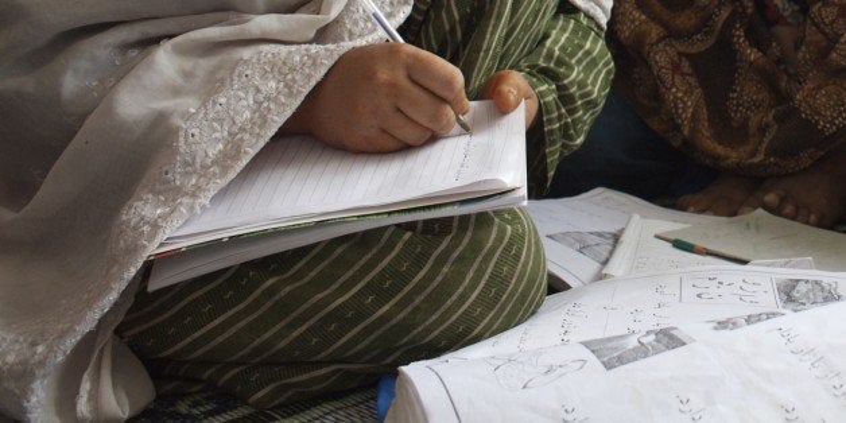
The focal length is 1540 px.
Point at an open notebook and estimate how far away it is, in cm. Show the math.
Pixel: (348, 193)
Opposite edges: (154, 252), (523, 147)
Size in pixels = sqrt((523 - 154)^2 + (252 - 147)^2) = 384 px
True size ≈ 29.0 cm
Distance from the camera = focal length * true size / size in pixels = 1540 * 29.0 / 384 = 116.3 cm
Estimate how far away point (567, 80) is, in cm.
146.5
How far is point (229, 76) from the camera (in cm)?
119.5
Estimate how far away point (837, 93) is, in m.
1.682
